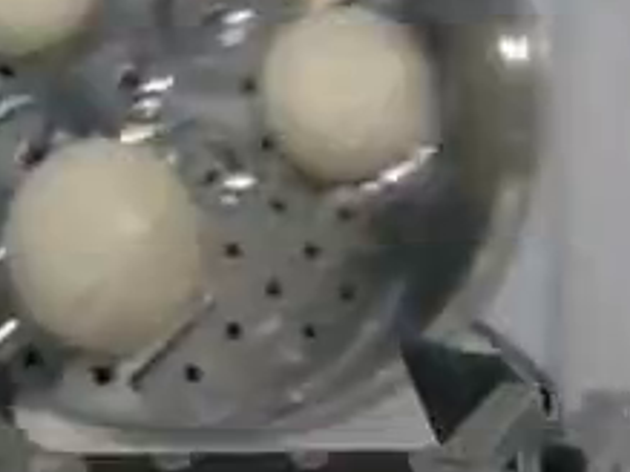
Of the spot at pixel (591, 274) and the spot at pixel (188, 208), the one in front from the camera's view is the spot at pixel (188, 208).
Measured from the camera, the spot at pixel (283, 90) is 39cm away.
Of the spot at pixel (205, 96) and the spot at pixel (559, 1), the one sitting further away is the spot at pixel (559, 1).
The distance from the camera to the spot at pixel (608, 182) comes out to 61cm.
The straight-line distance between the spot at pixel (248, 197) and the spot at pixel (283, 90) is 5cm.
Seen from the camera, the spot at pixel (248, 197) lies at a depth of 39cm.
